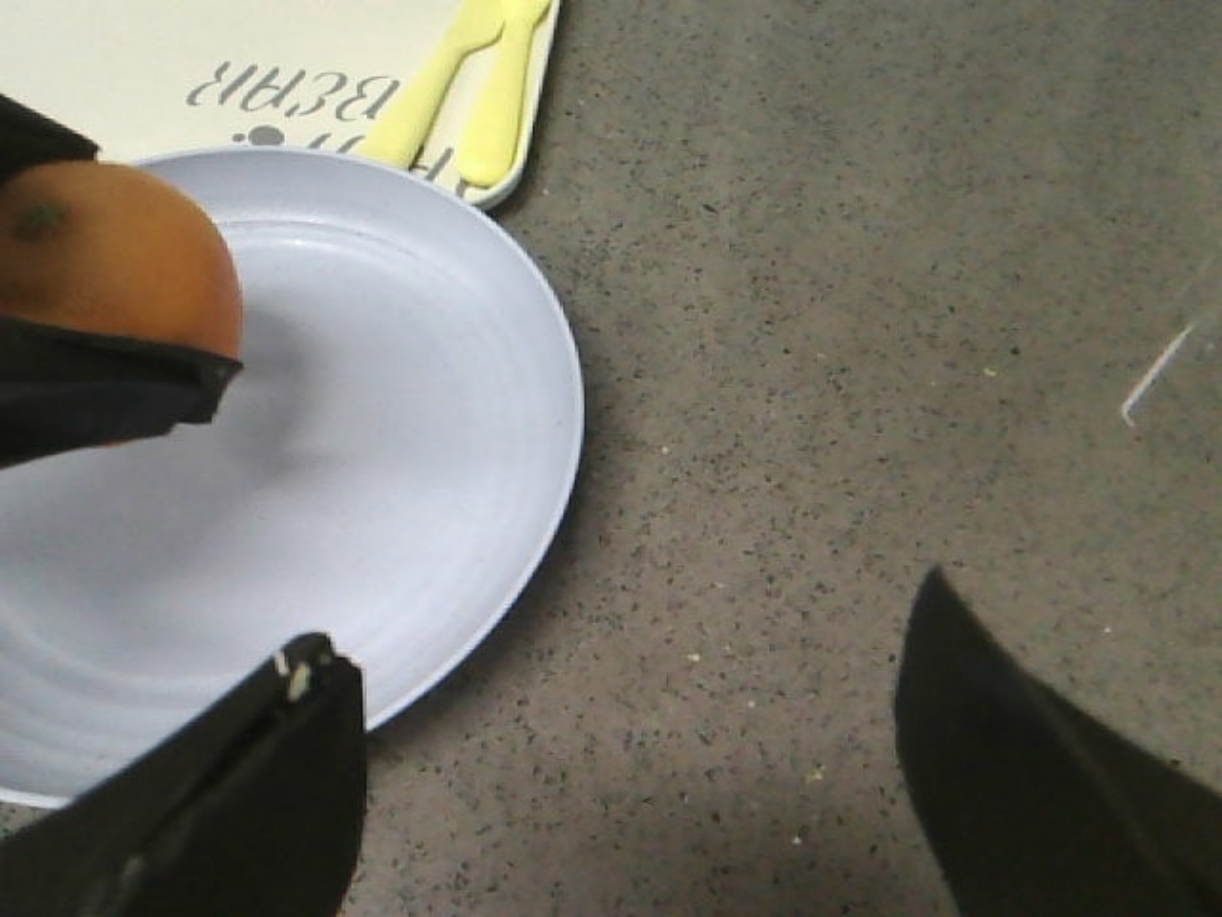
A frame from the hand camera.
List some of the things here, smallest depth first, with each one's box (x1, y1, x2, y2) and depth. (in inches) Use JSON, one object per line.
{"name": "white plate", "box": [0, 149, 582, 806], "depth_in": 12.0}
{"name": "yellow plastic spoon", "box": [456, 0, 550, 187], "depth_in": 14.6}
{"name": "yellow plastic spoon", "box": [355, 0, 504, 168], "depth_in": 14.8}

